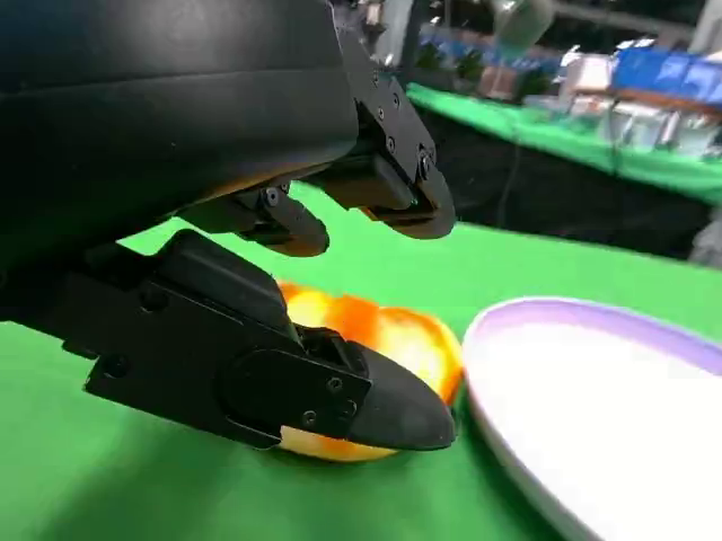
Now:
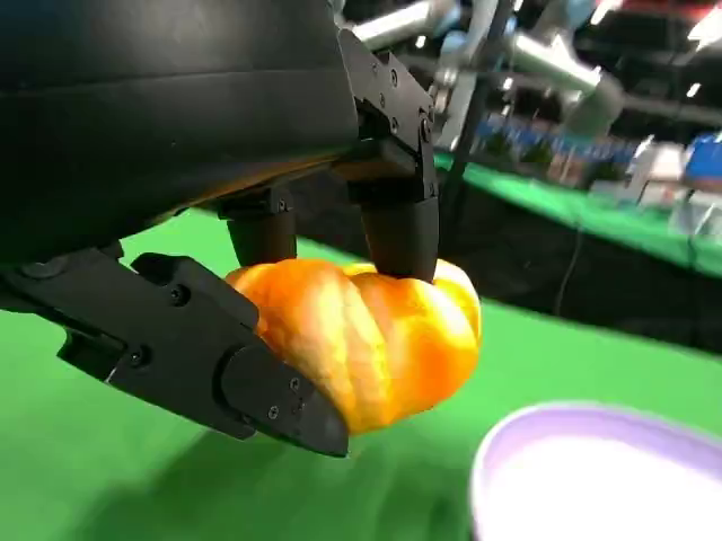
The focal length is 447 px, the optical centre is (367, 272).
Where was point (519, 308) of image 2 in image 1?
[464, 222]
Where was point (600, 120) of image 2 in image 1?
[533, 30]
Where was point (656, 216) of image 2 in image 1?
[585, 127]
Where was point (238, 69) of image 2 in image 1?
on the gripper
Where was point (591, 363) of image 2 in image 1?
[540, 264]
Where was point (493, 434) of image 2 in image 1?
[479, 325]
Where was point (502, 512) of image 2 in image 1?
[491, 385]
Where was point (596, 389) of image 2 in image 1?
[546, 285]
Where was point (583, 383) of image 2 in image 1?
[536, 282]
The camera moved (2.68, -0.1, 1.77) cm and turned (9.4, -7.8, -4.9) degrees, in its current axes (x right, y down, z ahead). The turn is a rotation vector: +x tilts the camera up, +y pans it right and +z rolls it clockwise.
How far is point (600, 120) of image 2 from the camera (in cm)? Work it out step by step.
In image 1: (533, 30)
Lens distortion: small
With the camera's turn undone = (533, 30) rotated by (-9.4, 7.8, 4.9) degrees = (609, 123)
Parallax in x = 609 - 600 = 9 px, too small to triangulate
Depth by eye ~ 136.6 cm
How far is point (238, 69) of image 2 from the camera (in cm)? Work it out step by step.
In image 1: it moves with the camera, so can't triangulate
Depth by eye ~ 6.8 cm
